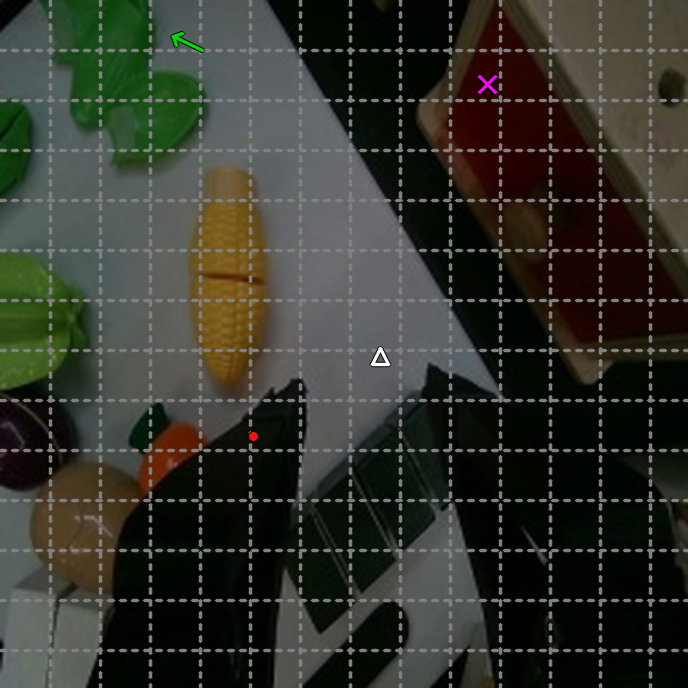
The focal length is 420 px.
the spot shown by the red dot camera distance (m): 0.103
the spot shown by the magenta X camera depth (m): 0.180
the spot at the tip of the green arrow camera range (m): 0.242
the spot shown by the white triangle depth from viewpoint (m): 0.231
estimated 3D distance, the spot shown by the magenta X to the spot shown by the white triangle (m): 0.111
